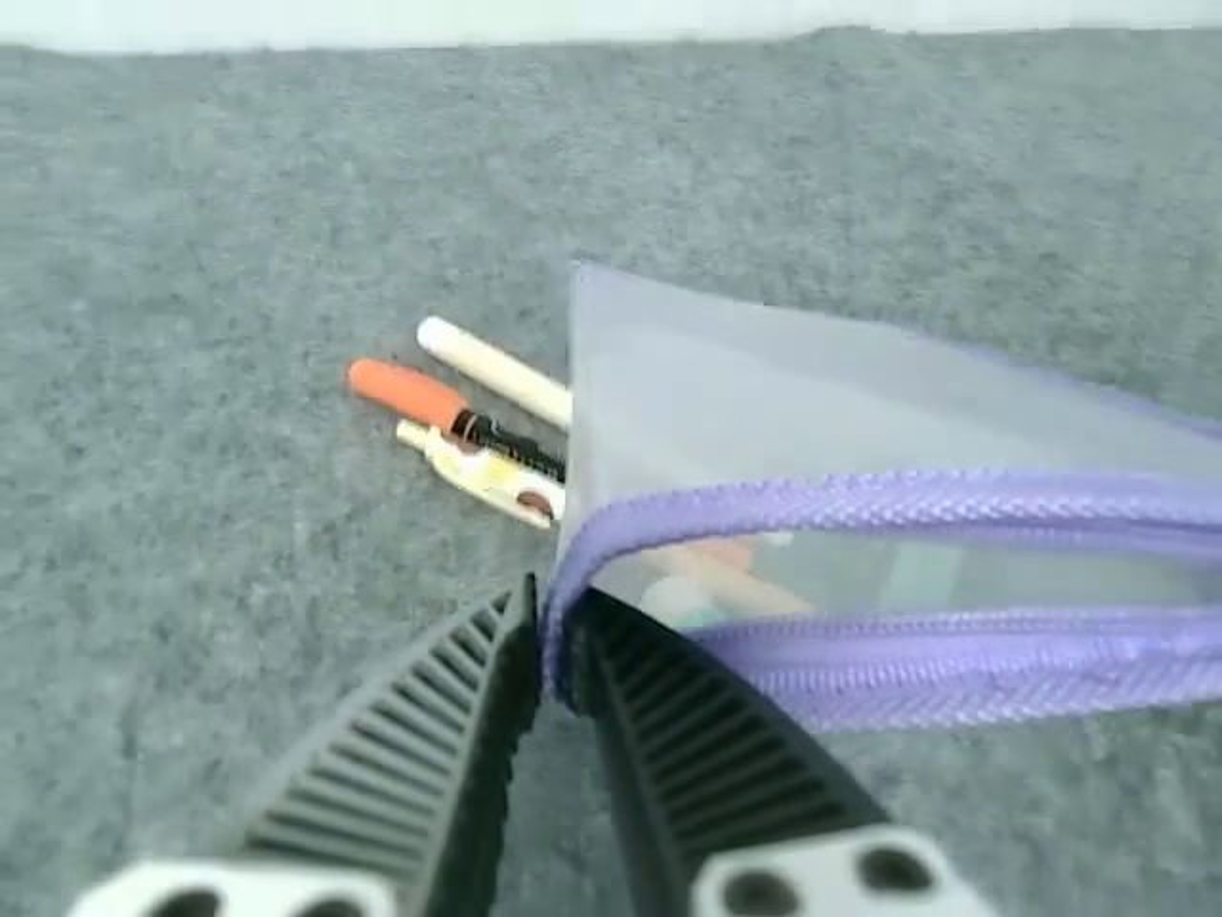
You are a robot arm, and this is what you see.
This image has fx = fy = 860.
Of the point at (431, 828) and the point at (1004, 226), the point at (1004, 226) is lower.
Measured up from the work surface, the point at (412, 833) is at 0.13 m.
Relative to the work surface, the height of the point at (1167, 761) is 0.00 m.
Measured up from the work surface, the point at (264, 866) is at 0.13 m.
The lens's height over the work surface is 0.21 m.
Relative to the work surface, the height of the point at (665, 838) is 0.13 m.
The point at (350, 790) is 0.12 m above the work surface.
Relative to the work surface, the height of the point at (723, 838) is 0.13 m.
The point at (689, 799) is 0.13 m above the work surface.
